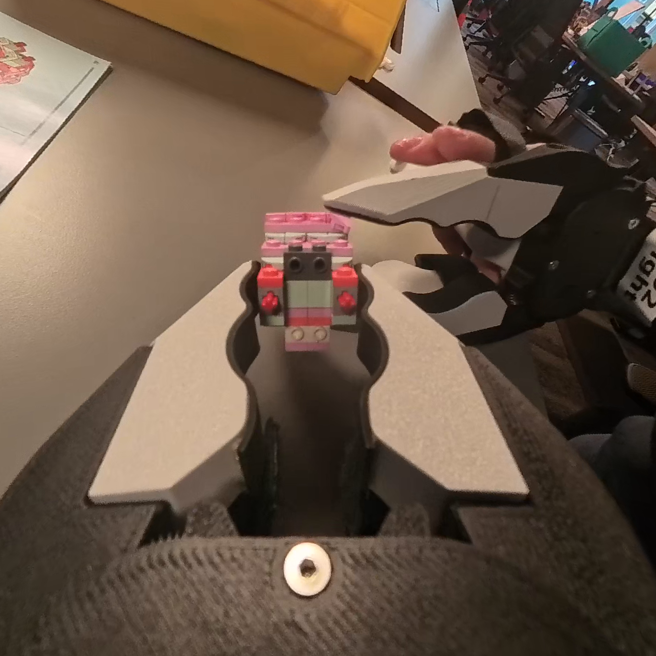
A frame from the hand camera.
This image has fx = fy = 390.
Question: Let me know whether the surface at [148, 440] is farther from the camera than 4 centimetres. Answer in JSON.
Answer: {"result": true}

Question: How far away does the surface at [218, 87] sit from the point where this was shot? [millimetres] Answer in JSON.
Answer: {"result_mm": 283}

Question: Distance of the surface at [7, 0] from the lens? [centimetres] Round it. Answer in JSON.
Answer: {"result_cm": 22}

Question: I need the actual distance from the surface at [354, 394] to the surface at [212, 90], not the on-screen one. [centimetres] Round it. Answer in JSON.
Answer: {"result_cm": 25}

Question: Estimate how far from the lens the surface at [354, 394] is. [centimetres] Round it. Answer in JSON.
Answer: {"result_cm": 20}

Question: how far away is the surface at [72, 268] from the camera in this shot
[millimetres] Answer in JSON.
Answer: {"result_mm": 156}

